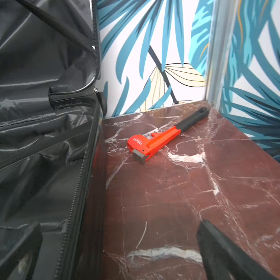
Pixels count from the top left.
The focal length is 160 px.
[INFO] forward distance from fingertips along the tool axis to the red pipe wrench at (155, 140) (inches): 8.8
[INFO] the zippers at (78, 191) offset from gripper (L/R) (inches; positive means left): 1.4
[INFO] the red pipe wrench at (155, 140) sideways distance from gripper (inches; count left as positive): -2.8
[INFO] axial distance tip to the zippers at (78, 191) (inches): 1.5
